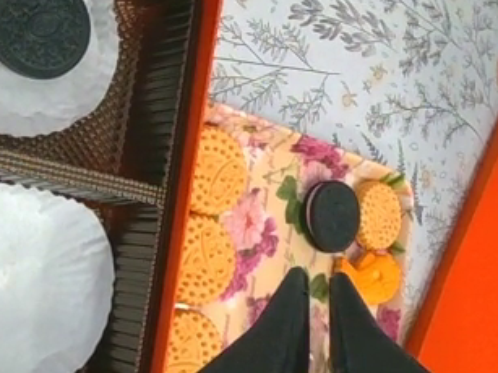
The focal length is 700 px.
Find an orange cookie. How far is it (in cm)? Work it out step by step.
Position in the image: (382, 213)
Edges: (379, 182), (379, 250)
Span in pixels = 250 - 182 = 68 px
True span ≈ 4.7 cm
Distance from the camera = focal length × true span / span in pixels = 700 × 4.7 / 68 = 48.4 cm
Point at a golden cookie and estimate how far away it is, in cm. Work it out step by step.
Position in the image: (219, 164)
Edges: (214, 214), (227, 134)
Span in pixels = √((227 - 214)² + (214 - 134)²) = 81 px
True span ≈ 4.4 cm
Distance from the camera = focal length × true span / span in pixels = 700 × 4.4 / 81 = 38.0 cm
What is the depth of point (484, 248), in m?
0.613
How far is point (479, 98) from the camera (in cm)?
61.3
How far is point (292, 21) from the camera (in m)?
0.443
